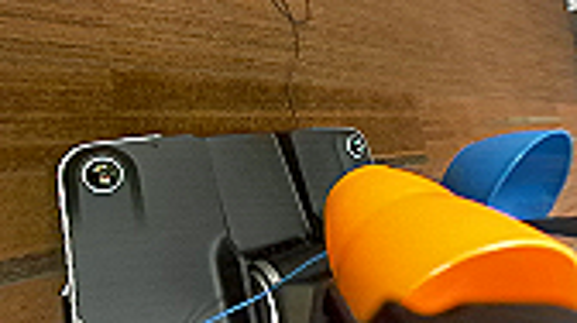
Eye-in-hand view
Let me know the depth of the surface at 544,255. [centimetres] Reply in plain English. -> Looks like 15.4 cm.
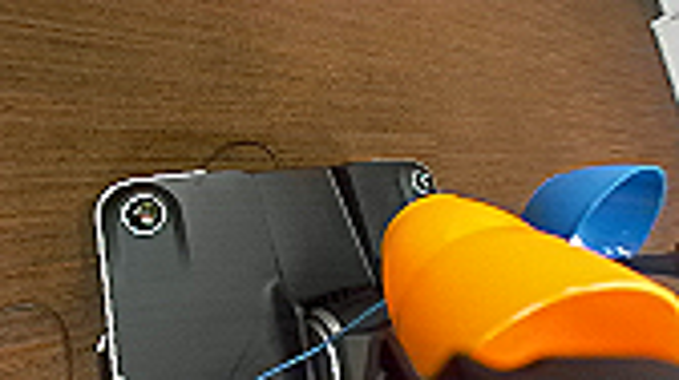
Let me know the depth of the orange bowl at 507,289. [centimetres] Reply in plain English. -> Looks like 12.4 cm.
